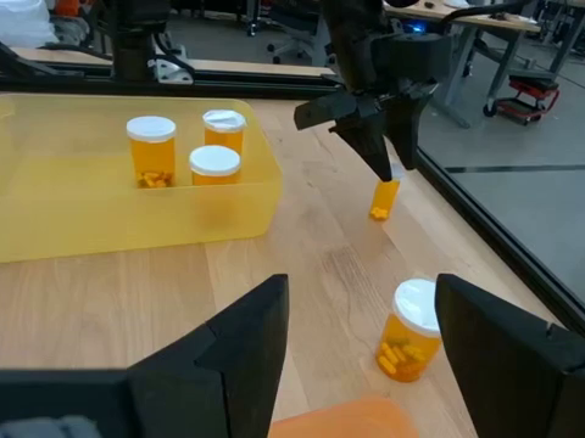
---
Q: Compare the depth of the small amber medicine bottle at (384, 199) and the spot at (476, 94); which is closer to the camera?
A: the small amber medicine bottle at (384, 199)
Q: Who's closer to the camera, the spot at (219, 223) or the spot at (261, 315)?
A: the spot at (261, 315)
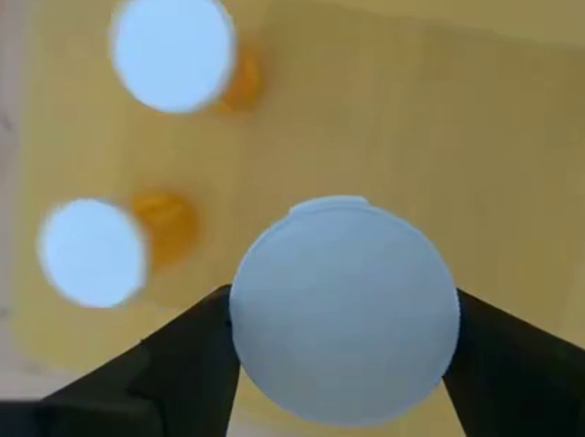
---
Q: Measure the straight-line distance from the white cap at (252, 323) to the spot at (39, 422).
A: 6.0 cm
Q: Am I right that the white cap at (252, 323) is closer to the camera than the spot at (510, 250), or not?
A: yes
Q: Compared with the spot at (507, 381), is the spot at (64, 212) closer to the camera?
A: no
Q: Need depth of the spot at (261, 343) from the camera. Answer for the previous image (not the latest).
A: 7.7 cm
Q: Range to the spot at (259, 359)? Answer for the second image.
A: 9.4 cm
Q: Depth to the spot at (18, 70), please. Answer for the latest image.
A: 24.6 cm
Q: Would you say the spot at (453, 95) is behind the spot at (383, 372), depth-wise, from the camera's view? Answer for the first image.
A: yes
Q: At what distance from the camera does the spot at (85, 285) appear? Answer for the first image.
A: 31.9 cm
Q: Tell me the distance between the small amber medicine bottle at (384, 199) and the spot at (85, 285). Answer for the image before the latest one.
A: 28.6 cm
